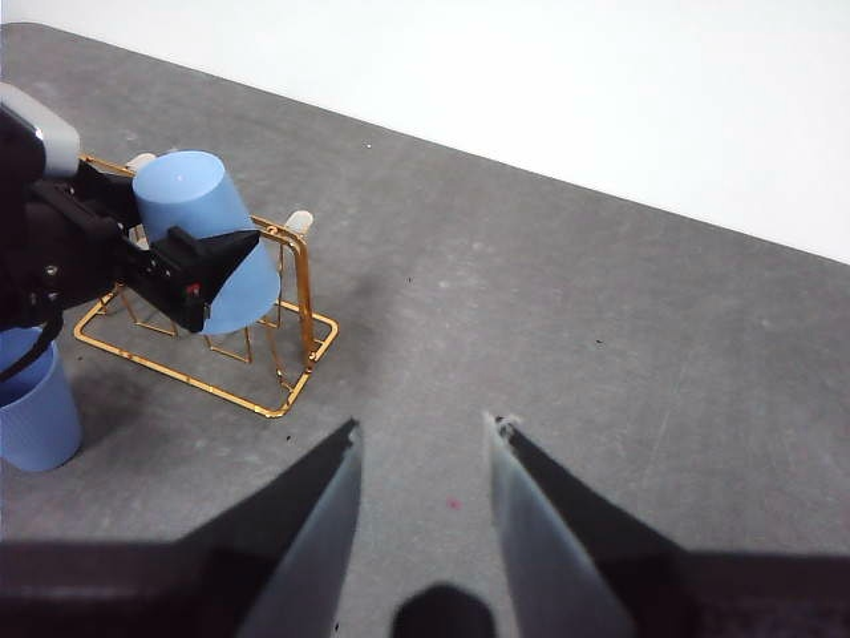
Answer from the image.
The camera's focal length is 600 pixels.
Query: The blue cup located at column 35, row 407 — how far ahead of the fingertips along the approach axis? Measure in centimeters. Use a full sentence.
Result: Projected onto the approach axis, the distance from the fingertips to the blue cup located at column 35, row 407 comes to 25.8 centimetres.
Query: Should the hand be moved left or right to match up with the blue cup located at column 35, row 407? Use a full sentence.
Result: For alignment with the blue cup located at column 35, row 407, the direction of travel is left.
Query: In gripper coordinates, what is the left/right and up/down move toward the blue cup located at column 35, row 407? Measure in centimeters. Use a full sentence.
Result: The in-plane displacement from the gripper axis to the blue cup located at column 35, row 407 amounts to 28.2 centimetres to the left and 14.1 centimetres down.
